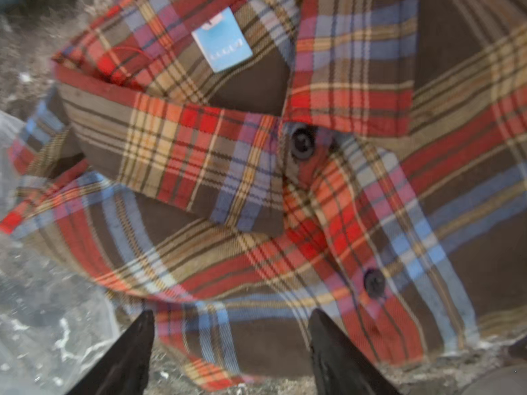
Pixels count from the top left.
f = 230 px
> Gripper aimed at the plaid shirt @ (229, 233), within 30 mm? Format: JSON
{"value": true}
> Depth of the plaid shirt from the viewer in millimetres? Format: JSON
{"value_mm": 116}
